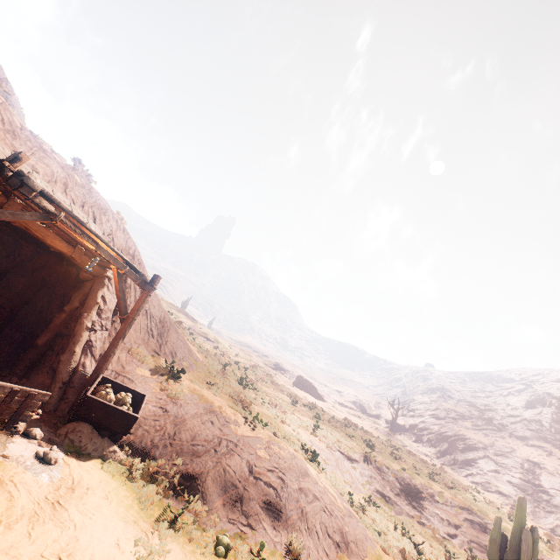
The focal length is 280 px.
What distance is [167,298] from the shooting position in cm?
7731

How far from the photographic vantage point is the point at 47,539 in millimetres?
4227

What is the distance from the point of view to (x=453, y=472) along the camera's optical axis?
3738 centimetres

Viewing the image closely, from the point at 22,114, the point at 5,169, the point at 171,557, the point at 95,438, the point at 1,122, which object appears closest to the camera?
the point at 171,557

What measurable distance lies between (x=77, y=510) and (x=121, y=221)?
12101 mm

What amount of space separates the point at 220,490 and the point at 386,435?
1717 inches

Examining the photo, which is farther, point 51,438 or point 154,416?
point 154,416

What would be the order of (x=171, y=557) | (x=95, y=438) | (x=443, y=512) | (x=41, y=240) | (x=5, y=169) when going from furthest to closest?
(x=443, y=512), (x=41, y=240), (x=95, y=438), (x=5, y=169), (x=171, y=557)

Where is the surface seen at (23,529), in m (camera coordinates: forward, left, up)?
(4.17, 3.83, -3.72)

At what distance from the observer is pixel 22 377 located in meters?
8.97

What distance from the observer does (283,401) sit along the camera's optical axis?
2645 centimetres

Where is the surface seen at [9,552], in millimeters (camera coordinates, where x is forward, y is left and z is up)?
(3752, 3629, -3652)

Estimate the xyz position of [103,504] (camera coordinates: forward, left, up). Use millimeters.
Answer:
(5730, 3608, -4593)

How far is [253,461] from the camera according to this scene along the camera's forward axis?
8.70 m

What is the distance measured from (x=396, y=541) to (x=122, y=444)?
12812mm

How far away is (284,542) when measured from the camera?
7.34 meters

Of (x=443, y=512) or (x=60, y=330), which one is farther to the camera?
(x=443, y=512)

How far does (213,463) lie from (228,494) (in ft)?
2.96

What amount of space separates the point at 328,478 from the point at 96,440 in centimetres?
911

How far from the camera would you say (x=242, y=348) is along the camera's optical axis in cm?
6506

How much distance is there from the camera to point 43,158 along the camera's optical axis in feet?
34.1

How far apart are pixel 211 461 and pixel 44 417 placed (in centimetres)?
454

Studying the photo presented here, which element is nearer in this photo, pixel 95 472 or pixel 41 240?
pixel 95 472
